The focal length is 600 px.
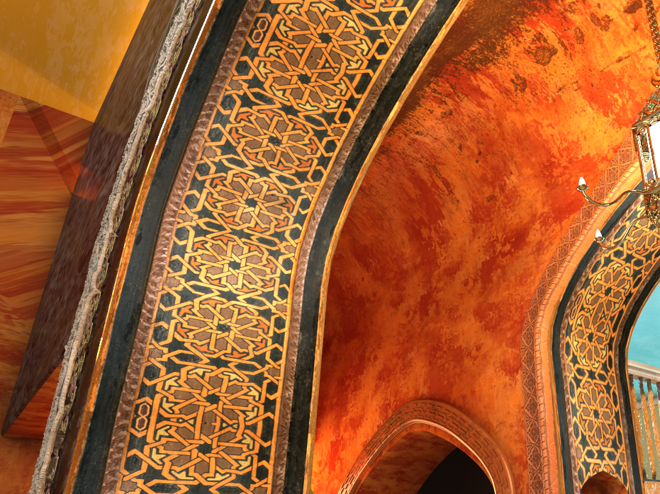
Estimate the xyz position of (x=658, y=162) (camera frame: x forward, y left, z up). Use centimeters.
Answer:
(299, -173, 47)

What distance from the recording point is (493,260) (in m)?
5.71

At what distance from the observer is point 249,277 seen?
372 centimetres

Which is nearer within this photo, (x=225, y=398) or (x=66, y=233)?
(x=225, y=398)

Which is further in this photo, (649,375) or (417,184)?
(417,184)

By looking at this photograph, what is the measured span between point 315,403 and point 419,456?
3.48 m

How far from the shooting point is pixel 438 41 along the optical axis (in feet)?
11.7

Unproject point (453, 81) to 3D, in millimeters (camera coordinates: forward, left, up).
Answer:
(5336, -1052, 1465)

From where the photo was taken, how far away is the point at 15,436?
6.78m

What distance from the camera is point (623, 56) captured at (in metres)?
4.46

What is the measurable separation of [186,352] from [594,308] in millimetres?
3465

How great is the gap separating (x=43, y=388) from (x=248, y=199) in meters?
2.54

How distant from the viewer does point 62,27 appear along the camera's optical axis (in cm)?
775

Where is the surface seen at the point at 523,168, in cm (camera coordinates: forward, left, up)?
(544, -176, 75)

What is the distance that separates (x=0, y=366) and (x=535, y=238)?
553 centimetres

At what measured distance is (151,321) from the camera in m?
3.36

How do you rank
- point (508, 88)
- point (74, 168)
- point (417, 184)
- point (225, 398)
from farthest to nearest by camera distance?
point (74, 168)
point (417, 184)
point (508, 88)
point (225, 398)

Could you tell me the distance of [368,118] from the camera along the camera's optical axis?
12.4 ft

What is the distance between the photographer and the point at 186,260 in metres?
3.58

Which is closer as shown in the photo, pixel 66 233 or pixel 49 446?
pixel 49 446

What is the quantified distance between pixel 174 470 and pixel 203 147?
5.58ft

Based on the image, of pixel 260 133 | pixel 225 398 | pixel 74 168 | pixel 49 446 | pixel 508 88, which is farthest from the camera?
pixel 74 168

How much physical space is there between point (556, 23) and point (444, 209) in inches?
89.6
